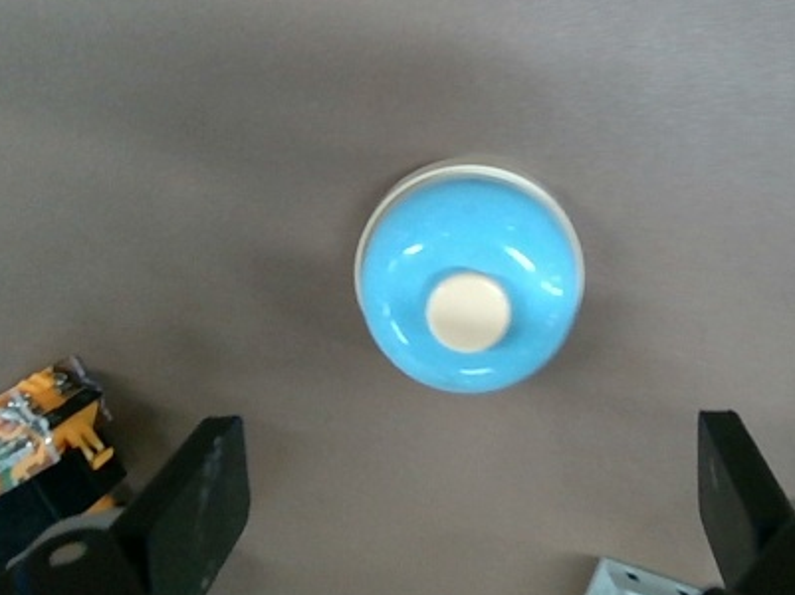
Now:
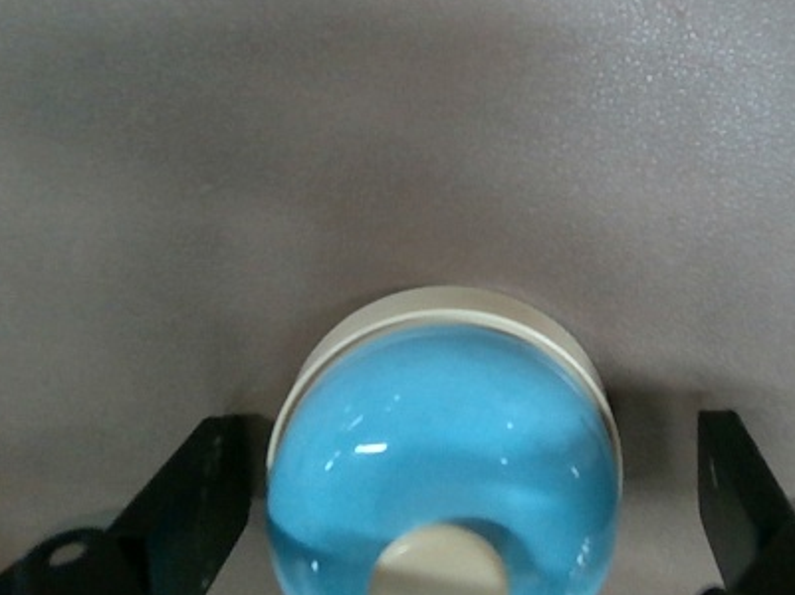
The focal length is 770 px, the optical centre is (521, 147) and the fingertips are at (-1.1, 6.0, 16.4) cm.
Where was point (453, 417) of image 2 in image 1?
[468, 223]
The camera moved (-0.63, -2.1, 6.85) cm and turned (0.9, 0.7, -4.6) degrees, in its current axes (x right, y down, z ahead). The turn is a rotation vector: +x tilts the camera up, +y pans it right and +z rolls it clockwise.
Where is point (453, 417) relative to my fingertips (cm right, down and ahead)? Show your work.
Same point in image 1: (468, 223)
Lens distortion: small
Without the rotation = (468, 223) rotated by (-0.9, -0.7, 4.6) degrees = (452, 230)
Parallax in y = 230 - 417 = -187 px
Pixels from centre = 230 - 147 = 83 px
Depth = (focal length * move down - pixels from centre * move ahead) / parallax = (770 * (-2.1) - 83 * 6.85) / (-187) = (-1617 - 568.55) / (-187) = -2185.55 / (-187) = 11.7 cm
Right of the camera = (x - centre x) * depth / focal length = (453 - 521) * 11.7 / 770 = -1.0 cm
Down from the camera = (y - centre y) * depth / focal length = (417 - 147) * 11.7 / 770 = 4.1 cm
From the fingertips = (right, down, depth) - fingertips = (-1.0, 4.1, 11.7) - (-1.1, 6.0, 16.4) = (0.1, -1.9, -4.7) cm
Between the fingers? no
